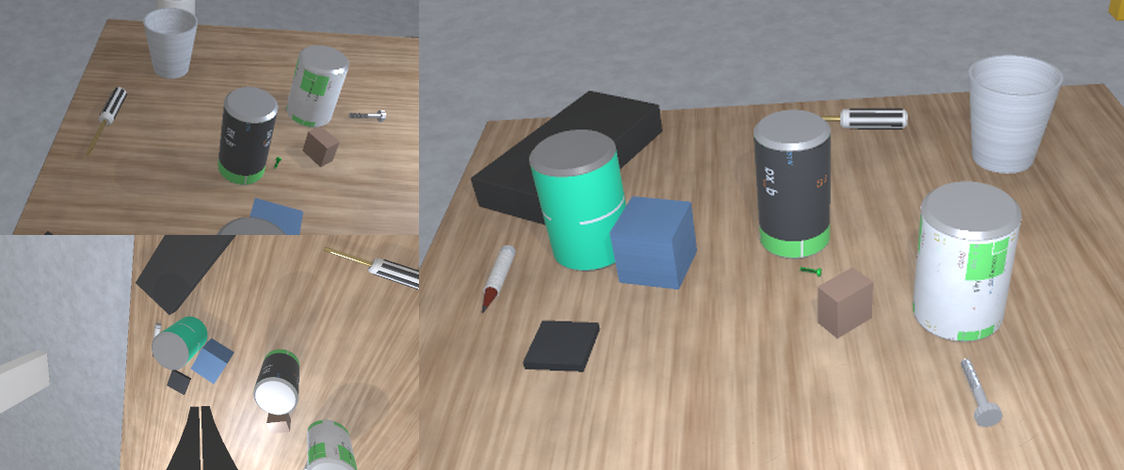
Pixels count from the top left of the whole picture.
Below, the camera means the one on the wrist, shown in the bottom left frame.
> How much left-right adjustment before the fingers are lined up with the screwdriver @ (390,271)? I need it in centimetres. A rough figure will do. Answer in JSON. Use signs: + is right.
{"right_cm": 27}
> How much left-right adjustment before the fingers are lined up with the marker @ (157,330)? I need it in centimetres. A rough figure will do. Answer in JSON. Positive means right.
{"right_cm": -9}
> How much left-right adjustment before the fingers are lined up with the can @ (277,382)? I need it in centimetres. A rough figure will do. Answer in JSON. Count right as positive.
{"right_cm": 12}
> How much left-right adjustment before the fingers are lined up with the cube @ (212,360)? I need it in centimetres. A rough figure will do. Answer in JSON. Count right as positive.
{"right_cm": 3}
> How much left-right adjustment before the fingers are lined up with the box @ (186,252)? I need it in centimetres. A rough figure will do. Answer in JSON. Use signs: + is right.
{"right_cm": -2}
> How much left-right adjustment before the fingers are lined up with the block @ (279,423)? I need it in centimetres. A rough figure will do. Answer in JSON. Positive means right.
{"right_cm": 16}
